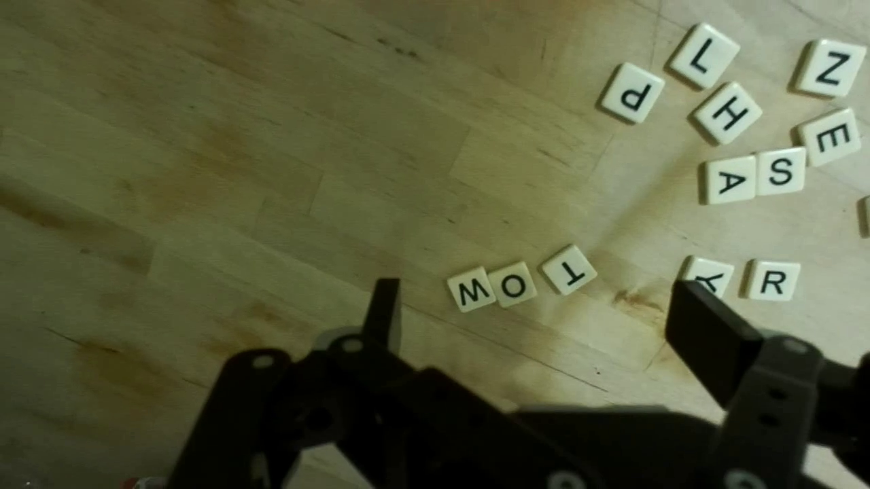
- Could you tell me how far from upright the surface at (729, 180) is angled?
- 89°
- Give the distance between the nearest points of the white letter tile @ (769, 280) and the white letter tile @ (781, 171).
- 3 centimeters
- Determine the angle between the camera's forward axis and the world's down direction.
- 20°
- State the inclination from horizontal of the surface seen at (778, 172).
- 2°
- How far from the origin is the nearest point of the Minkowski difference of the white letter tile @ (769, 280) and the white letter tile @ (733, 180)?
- 3 centimeters
